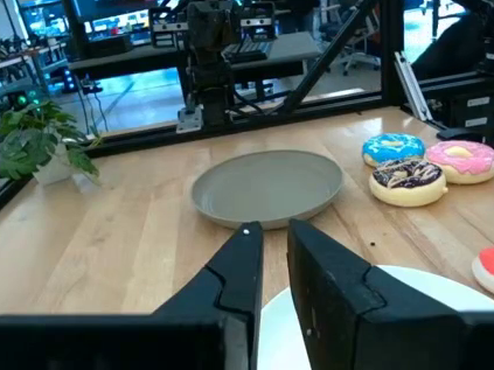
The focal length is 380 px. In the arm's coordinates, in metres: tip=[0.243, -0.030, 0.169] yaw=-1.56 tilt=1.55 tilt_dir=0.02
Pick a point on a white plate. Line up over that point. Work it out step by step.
White plate: at (291, 353)
Spot straight below the gripper: below the picture
Gap right in the picture ≈ 0.004 m
Gap up in the picture ≈ 0.102 m
Picture right, in the arm's axes = (cos(yaw), sin(yaw)) = (cos(-1.56), sin(-1.56)) = (0.011, -1.000)
Picture up, in the arm's axes = (-sin(yaw), cos(yaw)) = (1.000, 0.011)
Move = gap right · picture right + gap up · picture up = 0.004 · (0.011, -1.000) + 0.102 · (1.000, 0.011) = (0.102, -0.003) m
New position = tip + move = (0.243, -0.030) + (0.102, -0.003) = (0.345, -0.033) m
Distance to move = √(0.102² + (-0.003)²) = 0.102 m
Lined up before the move (within 0.02 m)? 0.102 ≥ 0.02, so no
